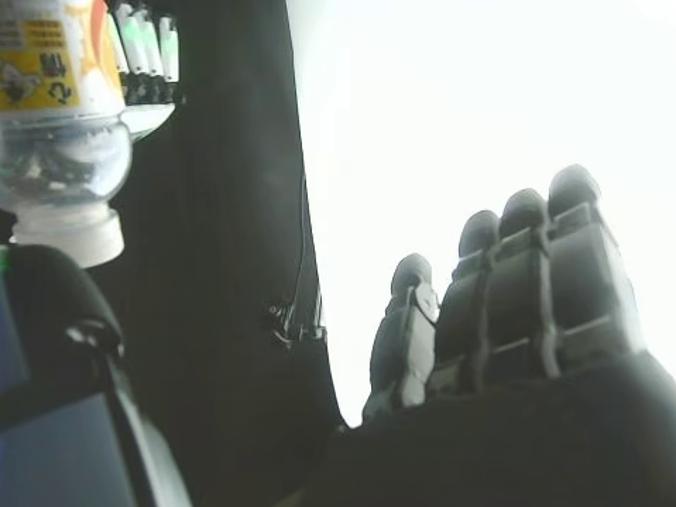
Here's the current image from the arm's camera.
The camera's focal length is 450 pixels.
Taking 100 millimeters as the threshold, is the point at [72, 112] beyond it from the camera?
Yes.
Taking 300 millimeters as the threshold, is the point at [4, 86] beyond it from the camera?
No.
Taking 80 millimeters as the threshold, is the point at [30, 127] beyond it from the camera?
Yes.
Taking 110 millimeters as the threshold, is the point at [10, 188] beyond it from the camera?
Yes.
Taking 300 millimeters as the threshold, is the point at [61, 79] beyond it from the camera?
No.
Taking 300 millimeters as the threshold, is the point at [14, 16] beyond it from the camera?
No.
